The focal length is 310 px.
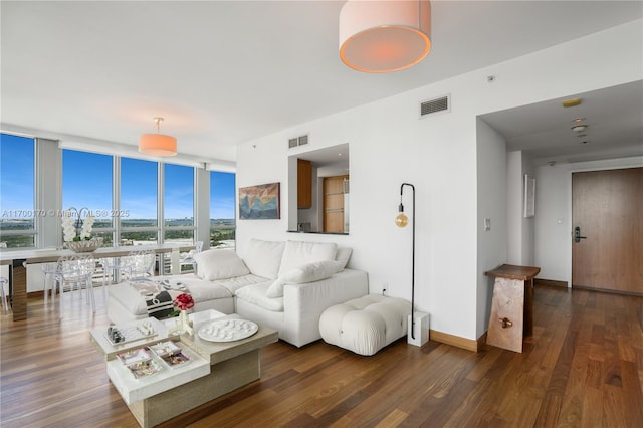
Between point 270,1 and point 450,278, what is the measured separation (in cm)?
287

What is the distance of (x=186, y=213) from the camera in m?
7.39

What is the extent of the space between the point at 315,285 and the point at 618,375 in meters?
2.63

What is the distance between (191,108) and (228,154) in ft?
9.78

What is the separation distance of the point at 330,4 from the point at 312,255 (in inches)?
106

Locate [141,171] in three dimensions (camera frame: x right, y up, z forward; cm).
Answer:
(-390, 92, 667)

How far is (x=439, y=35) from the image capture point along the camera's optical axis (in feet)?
7.90

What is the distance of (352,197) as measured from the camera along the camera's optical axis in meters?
4.05

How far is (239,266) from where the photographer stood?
445 centimetres

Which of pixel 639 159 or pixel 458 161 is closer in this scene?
pixel 458 161

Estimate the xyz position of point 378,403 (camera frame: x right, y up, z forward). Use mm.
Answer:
(393, -1310, 2133)

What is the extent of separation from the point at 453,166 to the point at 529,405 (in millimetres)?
2076

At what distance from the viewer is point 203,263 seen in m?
4.21

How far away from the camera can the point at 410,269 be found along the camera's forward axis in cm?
346

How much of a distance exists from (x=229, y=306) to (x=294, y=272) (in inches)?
45.8

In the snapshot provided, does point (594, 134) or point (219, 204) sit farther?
point (219, 204)

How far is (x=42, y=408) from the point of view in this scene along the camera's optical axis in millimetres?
2057

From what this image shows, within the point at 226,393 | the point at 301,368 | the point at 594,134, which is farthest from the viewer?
the point at 594,134

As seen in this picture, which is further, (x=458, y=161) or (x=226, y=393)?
(x=458, y=161)

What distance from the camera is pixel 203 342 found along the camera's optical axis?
221 centimetres

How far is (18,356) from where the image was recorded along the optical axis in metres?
2.84

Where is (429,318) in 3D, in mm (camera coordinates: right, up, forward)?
(1143, -1111, 3264)

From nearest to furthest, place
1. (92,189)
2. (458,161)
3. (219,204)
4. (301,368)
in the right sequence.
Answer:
(301,368)
(458,161)
(92,189)
(219,204)
